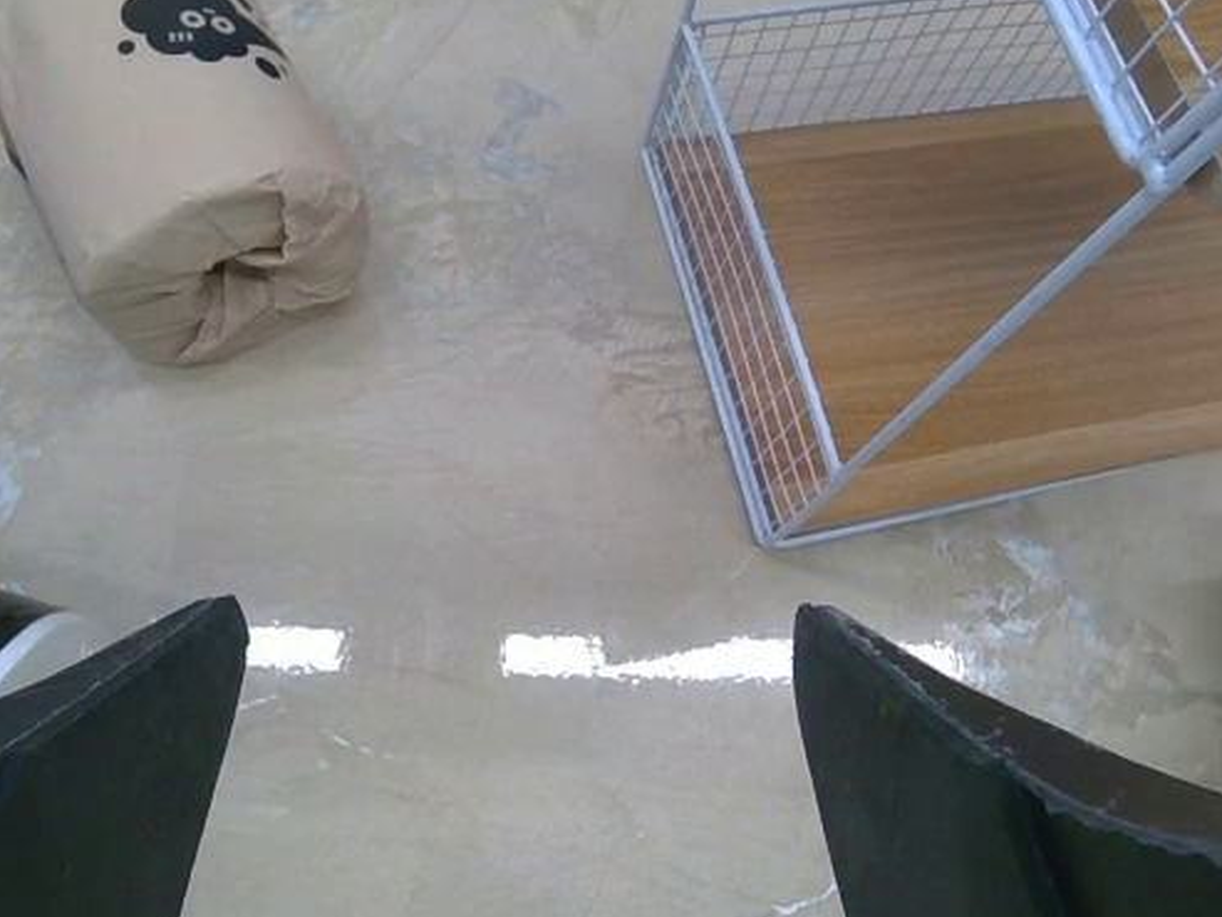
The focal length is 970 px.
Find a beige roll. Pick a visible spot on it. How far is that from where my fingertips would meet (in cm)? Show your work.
Where the fingertips would meet: at (515, 629), depth ≈ 14.8 cm
Beige roll: at (197, 194), depth ≈ 30.7 cm
Forward = object depth - fingertip depth = 30.7 - 14.8 = 15.9 cm
Right of the fingertips ≈ -11.1 cm
Down from the fingertips ≈ -11.2 cm
Distance = √(forward² + right² + down²) = √(15.9² + (-11.1)² + (-11.2)²) = 22.4 cm
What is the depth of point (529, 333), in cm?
41.2
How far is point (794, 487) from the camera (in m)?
0.39
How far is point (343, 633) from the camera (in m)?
0.36
